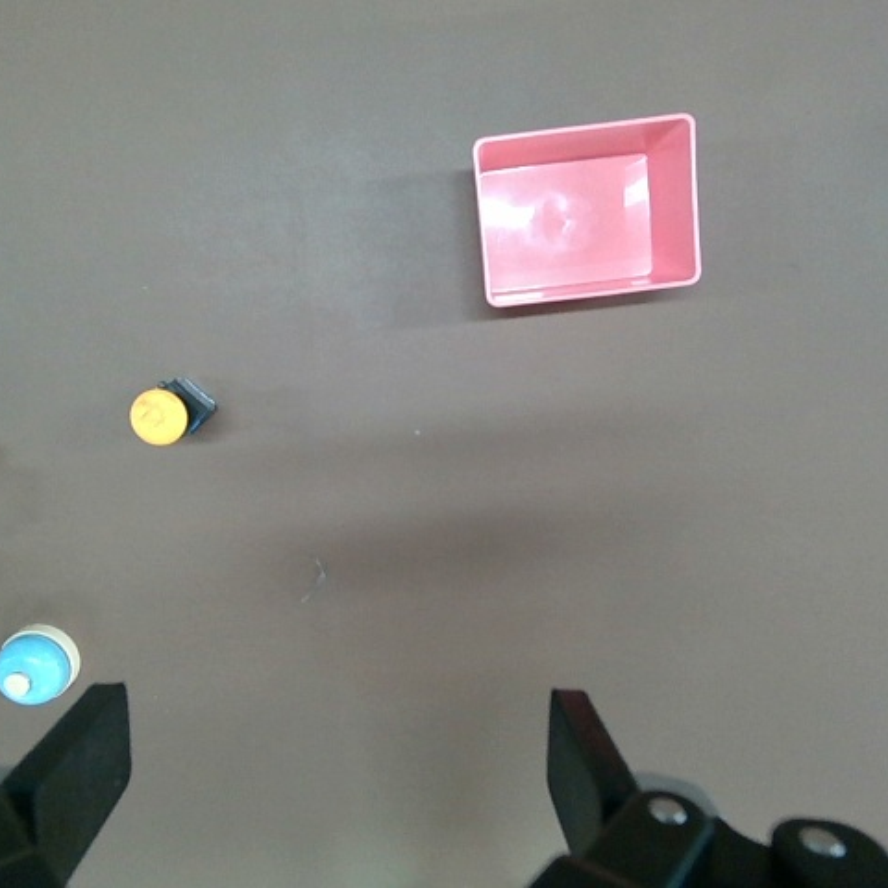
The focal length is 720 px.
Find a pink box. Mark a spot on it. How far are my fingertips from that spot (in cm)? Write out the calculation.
Where the fingertips would meet: at (346, 707), depth ≈ 16.4 cm
Pink box: at (587, 208), depth ≈ 53.4 cm
Forward = object depth - fingertip depth = 53.4 - 16.4 = 37.0 cm
Right of the fingertips ≈ 15.6 cm
Down from the fingertips ≈ -23.8 cm
Straight-line distance = √(forward² + right² + down²) = √(37.0² + 15.6² + (-23.8)²) = 46.7 cm
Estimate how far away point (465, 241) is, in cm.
54.0
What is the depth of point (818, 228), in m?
0.536
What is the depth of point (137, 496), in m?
0.580
